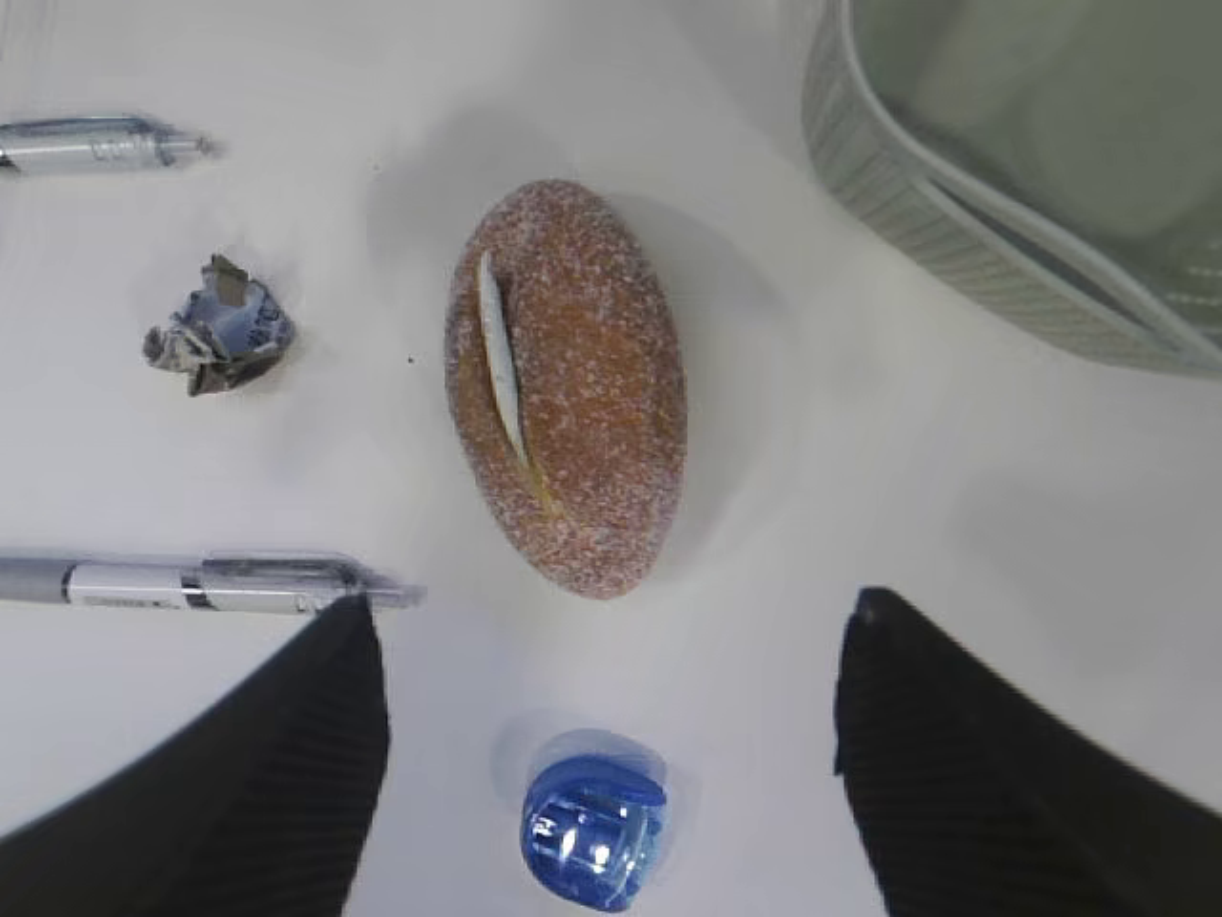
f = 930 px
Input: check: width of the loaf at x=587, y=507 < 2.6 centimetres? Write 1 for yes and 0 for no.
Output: 0
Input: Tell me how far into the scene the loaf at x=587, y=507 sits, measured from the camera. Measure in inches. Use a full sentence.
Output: The range from the camera to the loaf at x=587, y=507 is 10 inches.
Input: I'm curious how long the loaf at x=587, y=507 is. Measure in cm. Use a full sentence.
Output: The span of the loaf at x=587, y=507 along its longest direction is 12 centimetres.
